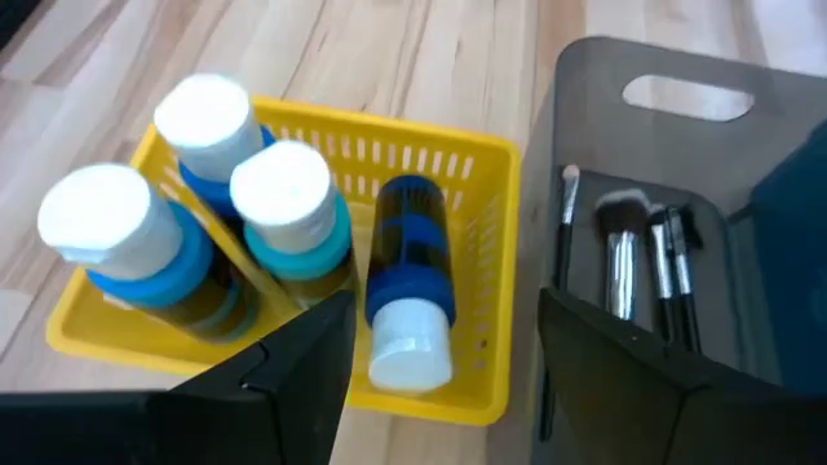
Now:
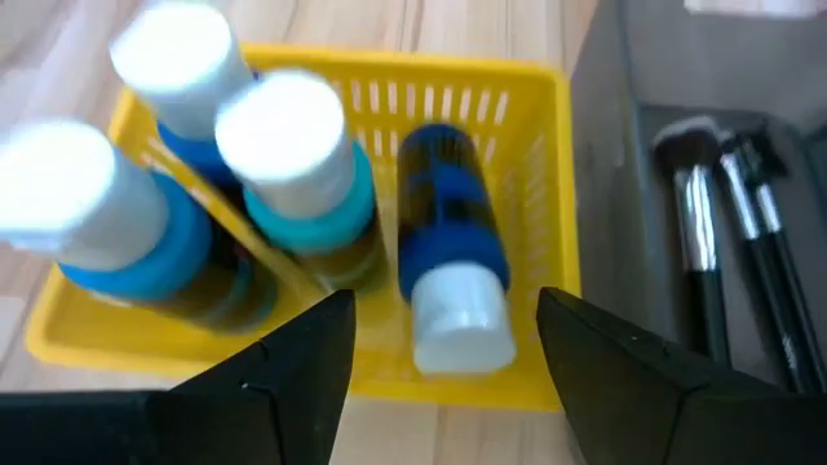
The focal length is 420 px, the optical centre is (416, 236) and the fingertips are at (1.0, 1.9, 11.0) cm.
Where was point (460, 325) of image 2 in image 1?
[409, 349]
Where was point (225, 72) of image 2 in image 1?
[242, 134]
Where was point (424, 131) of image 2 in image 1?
[400, 181]
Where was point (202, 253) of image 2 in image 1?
[203, 272]
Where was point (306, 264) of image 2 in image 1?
[288, 288]
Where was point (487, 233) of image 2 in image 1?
[442, 274]
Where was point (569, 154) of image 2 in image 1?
[515, 213]
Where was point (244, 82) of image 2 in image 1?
[257, 142]
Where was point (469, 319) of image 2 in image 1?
[417, 345]
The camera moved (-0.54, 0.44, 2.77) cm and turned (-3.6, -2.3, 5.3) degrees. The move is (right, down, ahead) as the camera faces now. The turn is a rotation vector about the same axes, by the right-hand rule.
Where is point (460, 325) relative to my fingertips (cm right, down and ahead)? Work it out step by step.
Same point in image 1: (409, 349)
Lens distortion: small
Corrected for the turn = (409, 349) rotated by (3.6, 2.3, -5.3) degrees = (435, 321)
Parallax in x = 435 - 460 = -25 px
Pixels from centre = 435 - 416 = 19 px
Depth = (focal length × move right - pixels from centre × move ahead) / parallax = (420 × (-0.54) - 19 × 2.77) / (-25) = (-226.8 - 52.63) / (-25) = -279.43 / (-25) = 11.2 cm
Right of the camera = (x - centre x) × depth / focal length = (460 - 416) × 11.2 / 420 = 1.2 cm
Down from the camera = (y - centre y) × depth / focal length = (325 - 236) × 11.2 / 420 = 2.4 cm
Offset = (right, down, depth) - fingertips = (1.2, 2.4, 11.2) - (1.0, 1.9, 11.0) = (0.2, 0.5, 0.2) cm
Between the fingers? yes
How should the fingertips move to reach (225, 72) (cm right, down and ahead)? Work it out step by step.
Same point in image 1: (242, 134)
Lens distortion: small
Corrected for the turn = (242, 134) rotated by (3.6, 2.3, -5.3) degrees = (249, 123)
Parallax in y = 123 - 72 = 51 px
Pixels from centre = 123 - 236 = -113 px
Depth = (focal length × move down - pixels from centre × move ahead) / parallax = (420 × 0.44 - (-113) × 2.77) / 51 = (184.8 - (-313.01)) / 51 = 497.81 / 51 = 9.8 cm
Right of the camera = (x - centre x) × depth / focal length = (225 - 416) × 9.8 / 420 = -4.5 cm
Down from the camera = (y - centre y) × depth / focal length = (72 - 236) × 9.8 / 420 = -3.8 cm
Offset = (right, down, depth) - fingertips = (-4.5, -3.8, 9.8) - (1.0, 1.9, 11.0) = (-5.5, -5.7, -1.2) cm
Between the fingers? no
